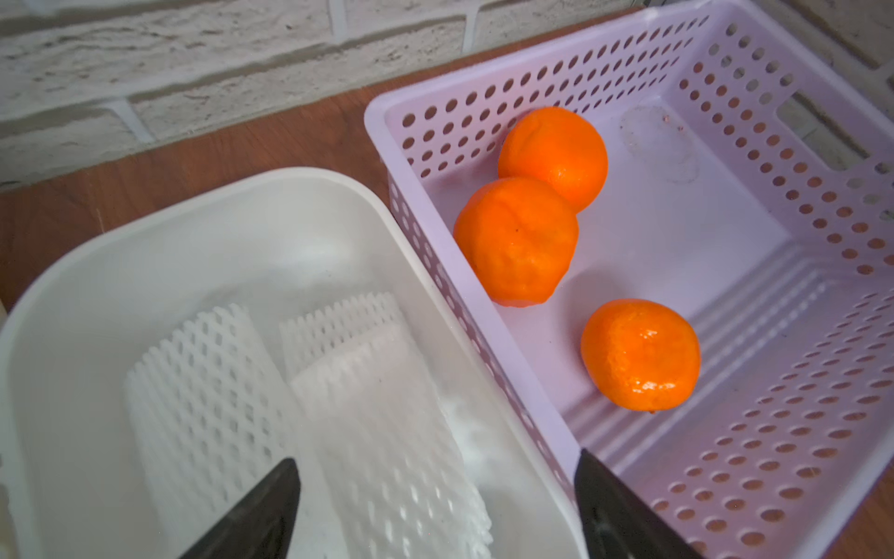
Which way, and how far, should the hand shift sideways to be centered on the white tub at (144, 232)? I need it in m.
Left: 0.137 m

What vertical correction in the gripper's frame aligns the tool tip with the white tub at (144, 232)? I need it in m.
Up: 0.044 m

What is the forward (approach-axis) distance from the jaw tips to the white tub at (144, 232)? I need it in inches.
Around 3.1 in

